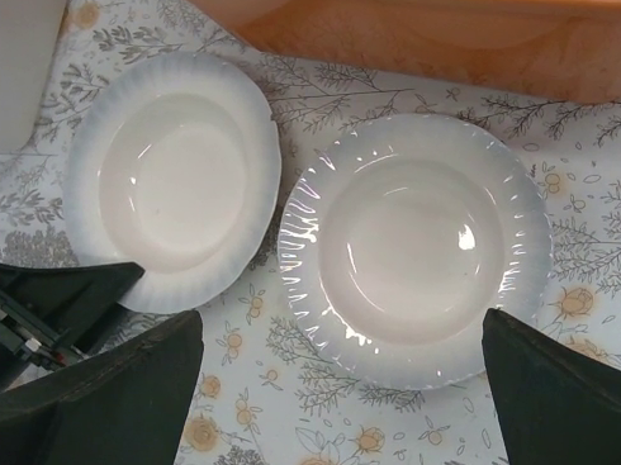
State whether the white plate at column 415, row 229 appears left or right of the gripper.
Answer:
right
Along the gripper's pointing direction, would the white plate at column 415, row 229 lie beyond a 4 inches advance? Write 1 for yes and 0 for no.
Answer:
1
